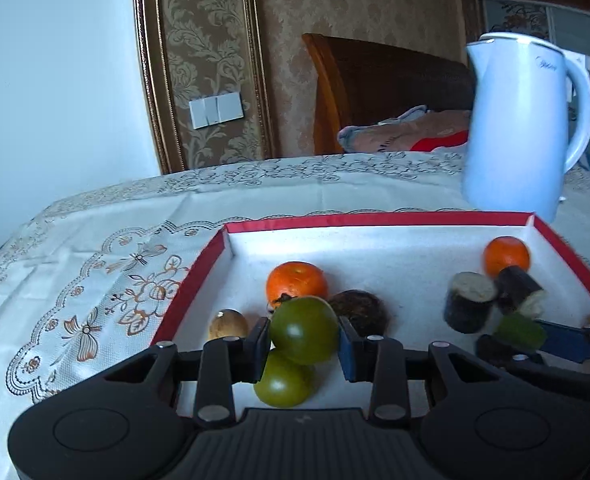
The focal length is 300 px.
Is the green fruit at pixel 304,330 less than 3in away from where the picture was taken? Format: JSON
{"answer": false}
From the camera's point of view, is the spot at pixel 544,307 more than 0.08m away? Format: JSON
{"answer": true}
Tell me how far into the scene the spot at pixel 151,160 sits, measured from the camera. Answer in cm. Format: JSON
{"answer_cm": 80.7}
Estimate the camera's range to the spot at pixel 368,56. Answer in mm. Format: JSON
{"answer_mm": 1161}
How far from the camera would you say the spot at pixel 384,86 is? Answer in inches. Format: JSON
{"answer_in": 48.6}
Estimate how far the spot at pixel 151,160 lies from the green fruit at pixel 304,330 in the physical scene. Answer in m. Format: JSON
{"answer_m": 0.853}
